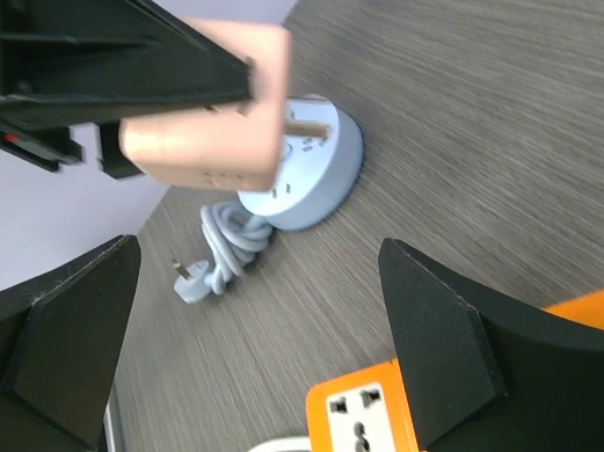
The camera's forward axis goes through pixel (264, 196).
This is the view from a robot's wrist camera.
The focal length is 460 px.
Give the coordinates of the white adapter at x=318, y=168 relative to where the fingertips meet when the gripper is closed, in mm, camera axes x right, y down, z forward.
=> (38, -36, 151)
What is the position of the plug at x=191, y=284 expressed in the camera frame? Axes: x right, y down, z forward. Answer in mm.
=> (-59, 71, 367)
